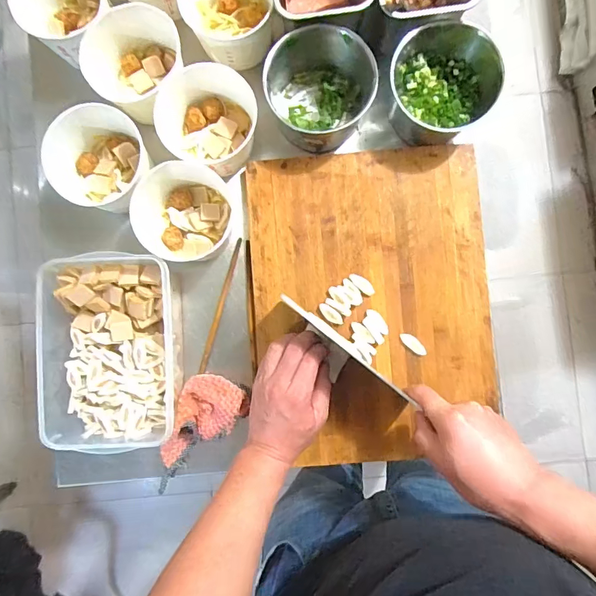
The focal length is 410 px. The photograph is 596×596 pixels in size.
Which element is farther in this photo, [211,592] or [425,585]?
[211,592]

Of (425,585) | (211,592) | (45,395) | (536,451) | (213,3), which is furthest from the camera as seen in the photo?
(536,451)

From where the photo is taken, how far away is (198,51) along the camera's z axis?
0.558 meters

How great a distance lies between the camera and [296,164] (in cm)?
54.2

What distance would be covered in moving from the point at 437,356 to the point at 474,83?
1.181 feet

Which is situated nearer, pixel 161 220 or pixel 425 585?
pixel 425 585

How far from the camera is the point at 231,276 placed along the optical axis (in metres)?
0.557

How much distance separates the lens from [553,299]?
1381 millimetres

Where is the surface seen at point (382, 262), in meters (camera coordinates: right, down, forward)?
(0.110, -0.047, 0.535)

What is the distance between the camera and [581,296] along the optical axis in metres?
1.369

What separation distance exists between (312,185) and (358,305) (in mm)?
168

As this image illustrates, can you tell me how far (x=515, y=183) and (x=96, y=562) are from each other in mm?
1925

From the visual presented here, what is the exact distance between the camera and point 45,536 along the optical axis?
1312mm

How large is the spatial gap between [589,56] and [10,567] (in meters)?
2.405

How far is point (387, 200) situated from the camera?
0.535 m

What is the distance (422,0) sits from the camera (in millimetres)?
553

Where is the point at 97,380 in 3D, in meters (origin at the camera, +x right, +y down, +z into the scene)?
(-0.246, 0.101, 0.493)

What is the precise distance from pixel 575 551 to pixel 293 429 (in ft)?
0.870

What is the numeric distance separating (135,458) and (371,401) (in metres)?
0.324

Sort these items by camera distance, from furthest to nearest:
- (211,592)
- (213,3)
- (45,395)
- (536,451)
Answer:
(536,451) > (213,3) > (45,395) > (211,592)

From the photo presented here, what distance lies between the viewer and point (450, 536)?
0.349 m

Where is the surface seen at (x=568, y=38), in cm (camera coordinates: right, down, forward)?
(89.5, -85.9, 137.0)

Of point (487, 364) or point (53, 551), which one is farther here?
point (53, 551)
